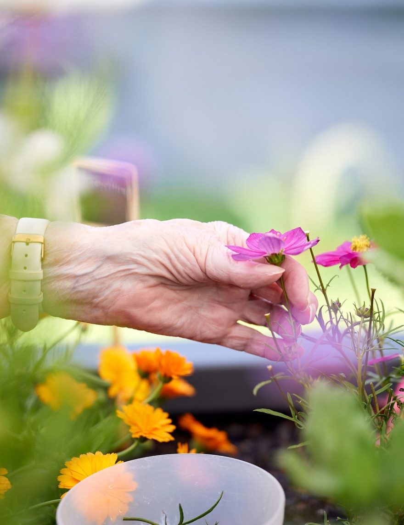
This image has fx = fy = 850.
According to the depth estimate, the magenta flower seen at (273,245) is 0.464 m from the camera.
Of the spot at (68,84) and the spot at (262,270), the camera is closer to the spot at (262,270).
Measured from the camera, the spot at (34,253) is 0.566 m away.
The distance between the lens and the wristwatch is 0.563 m.
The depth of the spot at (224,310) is 0.607 m.
